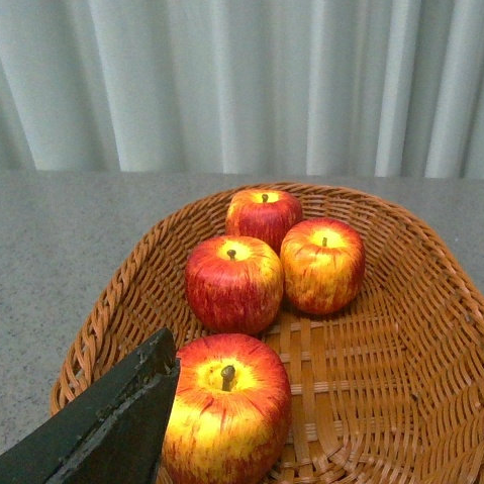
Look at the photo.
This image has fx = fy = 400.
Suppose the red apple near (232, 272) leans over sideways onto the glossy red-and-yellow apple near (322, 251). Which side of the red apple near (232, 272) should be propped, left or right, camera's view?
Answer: Right.
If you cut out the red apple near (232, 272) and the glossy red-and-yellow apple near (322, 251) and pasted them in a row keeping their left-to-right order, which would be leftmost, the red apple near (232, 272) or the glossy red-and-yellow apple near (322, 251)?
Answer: The red apple.
